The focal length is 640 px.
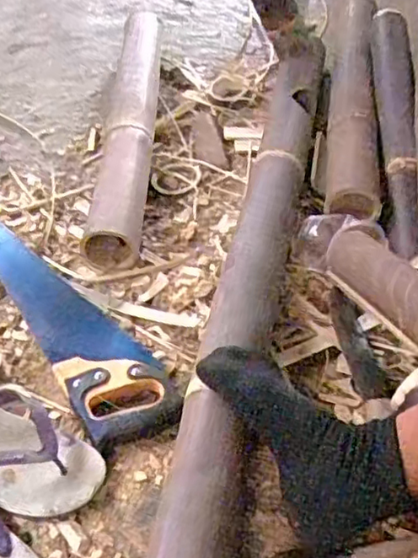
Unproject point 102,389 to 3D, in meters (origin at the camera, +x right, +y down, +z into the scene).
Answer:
(-0.121, 0.126, 0.718)

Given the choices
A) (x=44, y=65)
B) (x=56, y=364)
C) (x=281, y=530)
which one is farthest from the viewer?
(x=44, y=65)

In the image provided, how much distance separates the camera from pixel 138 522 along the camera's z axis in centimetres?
63.3

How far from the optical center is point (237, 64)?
1225 mm

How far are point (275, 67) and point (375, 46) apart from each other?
9.55 inches

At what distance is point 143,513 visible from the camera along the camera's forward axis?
64.0 centimetres

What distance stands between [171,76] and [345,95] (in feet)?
1.20

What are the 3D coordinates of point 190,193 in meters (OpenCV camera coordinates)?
(-0.029, -0.129, 0.987)

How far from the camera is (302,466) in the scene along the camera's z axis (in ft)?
2.00

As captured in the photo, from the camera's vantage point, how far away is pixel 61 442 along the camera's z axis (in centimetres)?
67.4

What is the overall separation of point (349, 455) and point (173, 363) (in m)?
0.24

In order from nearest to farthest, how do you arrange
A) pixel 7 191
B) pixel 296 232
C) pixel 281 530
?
pixel 281 530
pixel 296 232
pixel 7 191

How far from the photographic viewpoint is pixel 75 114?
3.724 ft

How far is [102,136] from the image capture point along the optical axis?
1086mm

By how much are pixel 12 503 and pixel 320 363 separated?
37.7 cm

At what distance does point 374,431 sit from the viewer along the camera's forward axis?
0.60 metres

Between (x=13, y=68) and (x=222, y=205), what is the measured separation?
537 mm

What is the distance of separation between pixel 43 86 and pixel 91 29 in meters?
0.21

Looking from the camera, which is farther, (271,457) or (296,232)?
(296,232)

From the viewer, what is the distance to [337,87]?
39.01 inches

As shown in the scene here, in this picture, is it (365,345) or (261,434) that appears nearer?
(261,434)

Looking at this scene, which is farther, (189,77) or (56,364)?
(189,77)

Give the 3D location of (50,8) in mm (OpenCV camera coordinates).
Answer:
(-331, -563, 1375)
